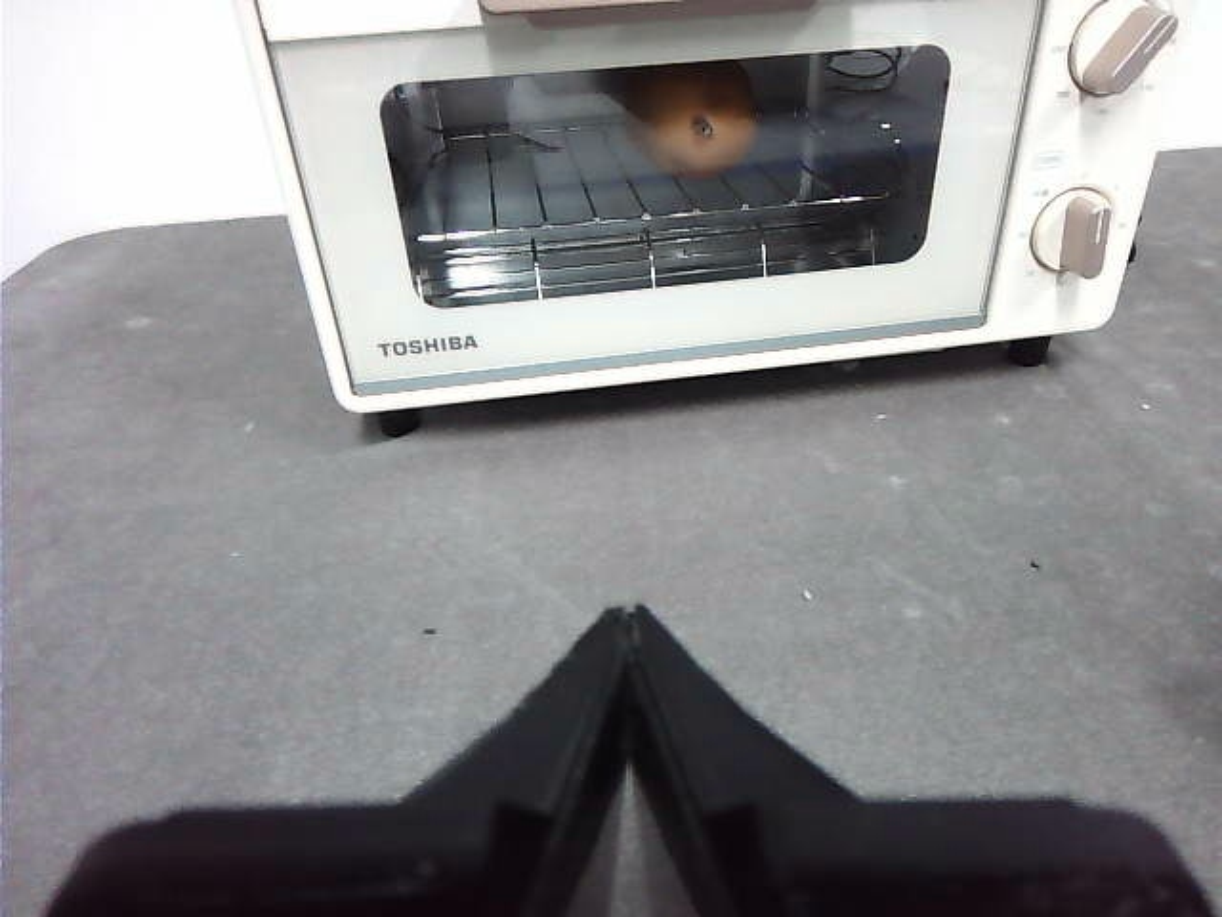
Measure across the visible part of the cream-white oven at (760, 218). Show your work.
Real size ≈ 35.4 cm
Endpoints: (289, 218), (1138, 218)
Apparent size = 1138 - 289 = 849 px
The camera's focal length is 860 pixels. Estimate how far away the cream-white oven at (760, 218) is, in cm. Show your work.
Depth = focal length * real size / apparent size = 860 * 35.4 / 849 = 35.9 cm
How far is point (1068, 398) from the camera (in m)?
0.408
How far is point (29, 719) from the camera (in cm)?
27.3
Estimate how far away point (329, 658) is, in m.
0.290
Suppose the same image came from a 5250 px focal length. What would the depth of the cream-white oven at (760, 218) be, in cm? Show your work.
Depth = focal length * real size / apparent size = 5250 * 35.4 / 849 = 218.9 cm
